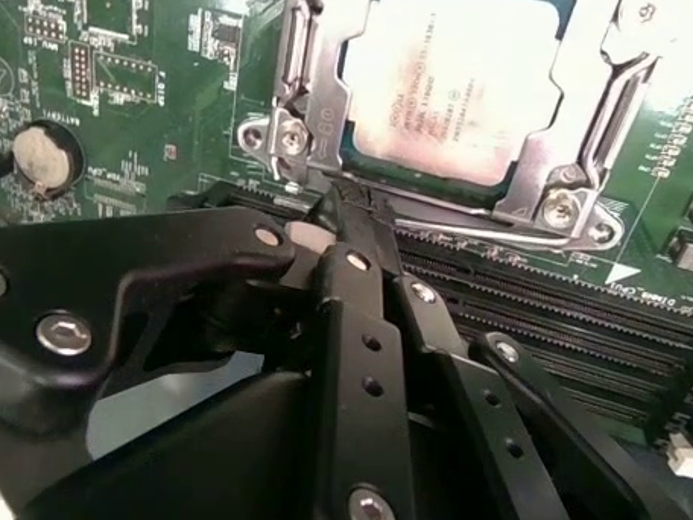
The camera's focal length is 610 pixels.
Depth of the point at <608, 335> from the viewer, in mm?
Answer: 165 mm
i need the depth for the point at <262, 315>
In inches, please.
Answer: 4 in
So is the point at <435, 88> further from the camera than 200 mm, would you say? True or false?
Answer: false
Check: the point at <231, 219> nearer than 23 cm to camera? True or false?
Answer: true
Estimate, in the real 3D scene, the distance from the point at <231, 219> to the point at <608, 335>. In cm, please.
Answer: 11 cm
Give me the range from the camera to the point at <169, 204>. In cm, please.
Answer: 16 cm
